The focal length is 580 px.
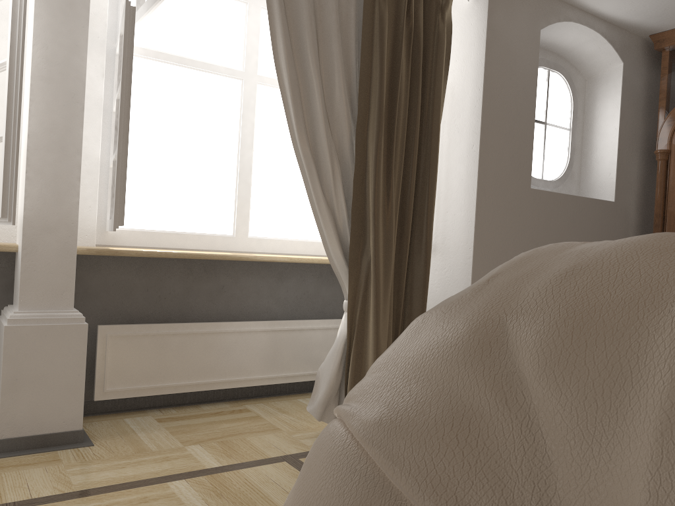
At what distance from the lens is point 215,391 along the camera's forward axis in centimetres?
315

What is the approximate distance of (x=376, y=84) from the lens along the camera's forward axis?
264cm

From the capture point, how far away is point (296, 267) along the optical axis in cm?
340

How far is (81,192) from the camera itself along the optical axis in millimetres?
2735

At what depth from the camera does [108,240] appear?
292 cm

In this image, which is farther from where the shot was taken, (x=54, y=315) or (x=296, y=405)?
(x=296, y=405)

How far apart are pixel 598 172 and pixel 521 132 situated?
3.02 feet

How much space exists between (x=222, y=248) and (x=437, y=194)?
1220 millimetres

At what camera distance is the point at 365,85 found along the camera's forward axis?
266 centimetres

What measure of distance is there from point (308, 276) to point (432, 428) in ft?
10.1

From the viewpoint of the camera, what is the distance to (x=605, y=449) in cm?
32

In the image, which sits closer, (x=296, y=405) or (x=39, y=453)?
(x=39, y=453)

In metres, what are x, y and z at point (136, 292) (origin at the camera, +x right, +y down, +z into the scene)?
(-0.99, 0.19, 2.90)

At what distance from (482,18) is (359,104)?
0.86m

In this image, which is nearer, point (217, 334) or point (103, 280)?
point (103, 280)

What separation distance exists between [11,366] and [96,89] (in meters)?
1.31

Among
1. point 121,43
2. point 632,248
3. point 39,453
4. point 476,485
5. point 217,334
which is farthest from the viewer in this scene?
point 217,334

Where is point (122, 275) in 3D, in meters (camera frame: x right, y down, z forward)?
(-1.05, 0.11, 2.86)

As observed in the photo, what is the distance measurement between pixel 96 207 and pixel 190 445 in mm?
1195

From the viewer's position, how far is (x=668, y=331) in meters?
0.34

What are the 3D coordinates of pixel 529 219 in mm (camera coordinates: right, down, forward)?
(1038, -183, 3159)

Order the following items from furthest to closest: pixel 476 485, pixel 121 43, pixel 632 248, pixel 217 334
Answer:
pixel 217 334 → pixel 121 43 → pixel 632 248 → pixel 476 485

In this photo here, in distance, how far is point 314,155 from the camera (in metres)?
2.65
